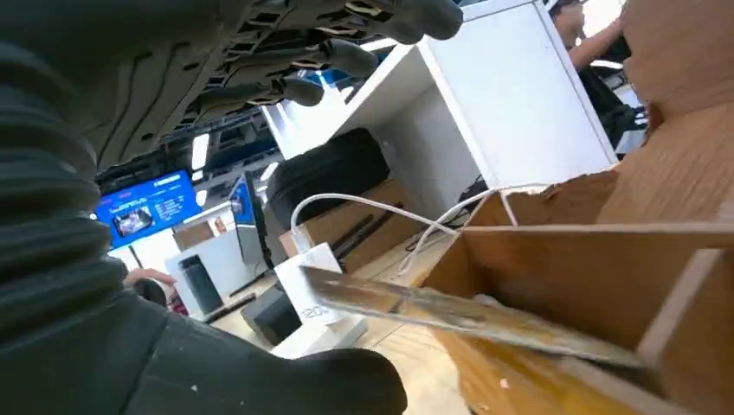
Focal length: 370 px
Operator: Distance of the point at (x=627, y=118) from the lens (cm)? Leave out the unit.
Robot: 175.4
